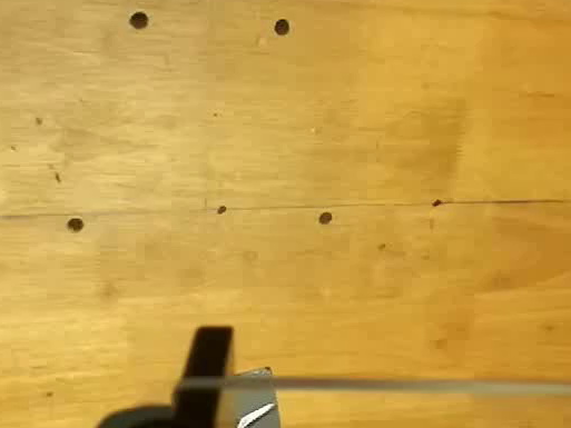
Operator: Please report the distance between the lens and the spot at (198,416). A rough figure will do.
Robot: ~13 cm
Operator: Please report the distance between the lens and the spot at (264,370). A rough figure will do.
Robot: ~59 cm
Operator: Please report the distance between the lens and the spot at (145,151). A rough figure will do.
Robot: ~49 cm
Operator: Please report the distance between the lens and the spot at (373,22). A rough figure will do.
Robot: ~48 cm
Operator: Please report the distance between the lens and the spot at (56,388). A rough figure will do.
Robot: ~56 cm
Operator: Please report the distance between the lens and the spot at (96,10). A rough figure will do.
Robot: ~44 cm
